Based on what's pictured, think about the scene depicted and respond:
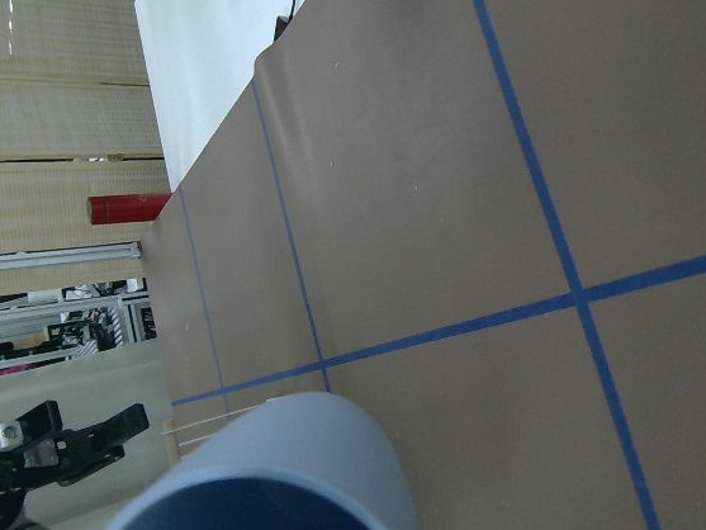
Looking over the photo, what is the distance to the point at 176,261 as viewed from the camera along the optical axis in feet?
3.947

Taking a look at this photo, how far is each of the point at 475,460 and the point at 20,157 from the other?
164.3 cm

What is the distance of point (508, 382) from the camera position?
18.47 inches

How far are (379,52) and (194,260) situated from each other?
671 mm

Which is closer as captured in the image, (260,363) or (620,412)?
(620,412)

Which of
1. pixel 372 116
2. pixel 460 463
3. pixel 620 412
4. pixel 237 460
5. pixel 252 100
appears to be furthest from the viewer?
pixel 252 100

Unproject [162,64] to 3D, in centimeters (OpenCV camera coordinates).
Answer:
(-45.5, -48.2, 140.4)

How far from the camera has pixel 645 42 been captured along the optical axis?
1.112ft

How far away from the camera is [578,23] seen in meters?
0.374

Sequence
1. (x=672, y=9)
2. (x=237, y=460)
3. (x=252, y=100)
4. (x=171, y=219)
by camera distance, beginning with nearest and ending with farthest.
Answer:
(x=237, y=460), (x=672, y=9), (x=252, y=100), (x=171, y=219)

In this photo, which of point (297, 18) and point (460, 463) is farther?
point (297, 18)

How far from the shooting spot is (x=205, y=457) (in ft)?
0.494

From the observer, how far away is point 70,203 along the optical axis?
1736 mm

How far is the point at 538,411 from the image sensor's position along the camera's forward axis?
44.8cm

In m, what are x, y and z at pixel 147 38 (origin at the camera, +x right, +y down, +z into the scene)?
(-0.516, -0.569, 1.474)

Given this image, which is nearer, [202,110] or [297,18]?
[297,18]

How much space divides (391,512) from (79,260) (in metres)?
1.372

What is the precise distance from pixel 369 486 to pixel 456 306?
370mm

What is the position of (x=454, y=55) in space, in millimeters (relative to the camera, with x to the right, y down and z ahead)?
(83, -171, 472)

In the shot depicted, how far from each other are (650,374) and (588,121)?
0.549 ft

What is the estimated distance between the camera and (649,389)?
0.366m

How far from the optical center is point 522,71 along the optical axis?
1.367ft

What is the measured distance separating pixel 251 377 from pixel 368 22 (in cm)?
59.2
